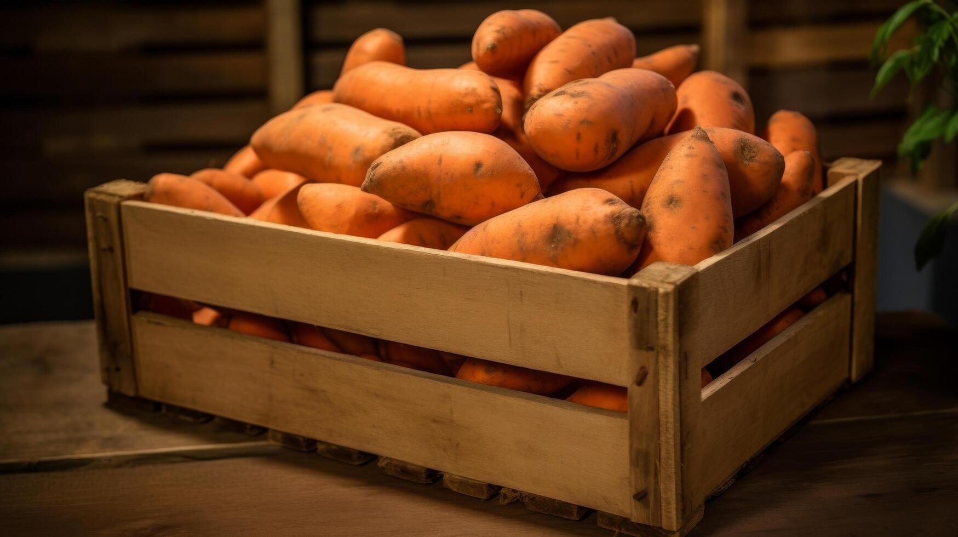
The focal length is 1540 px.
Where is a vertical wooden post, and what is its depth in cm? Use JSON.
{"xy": [862, 258], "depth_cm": 150.1}
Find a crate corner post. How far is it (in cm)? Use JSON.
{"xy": [110, 281], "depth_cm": 151.2}
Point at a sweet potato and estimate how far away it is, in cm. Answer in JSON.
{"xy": [649, 155], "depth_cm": 138.0}
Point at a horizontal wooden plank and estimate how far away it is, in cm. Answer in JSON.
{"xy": [386, 290], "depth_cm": 132.0}
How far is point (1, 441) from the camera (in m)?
1.45
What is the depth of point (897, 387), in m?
1.50
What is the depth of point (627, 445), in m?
1.22
